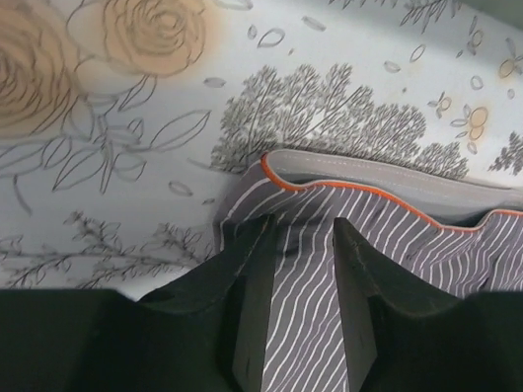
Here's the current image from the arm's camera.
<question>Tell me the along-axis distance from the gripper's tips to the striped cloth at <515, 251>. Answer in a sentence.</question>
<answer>The forward offset of the striped cloth at <515, 251> from the gripper's fingertips along the gripper's pointing direction is 4.0 cm.</answer>
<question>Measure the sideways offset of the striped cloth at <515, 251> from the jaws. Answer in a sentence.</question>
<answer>Seen from the wrist camera, the striped cloth at <515, 251> is offset from the fingertips by 13.4 cm to the right.</answer>
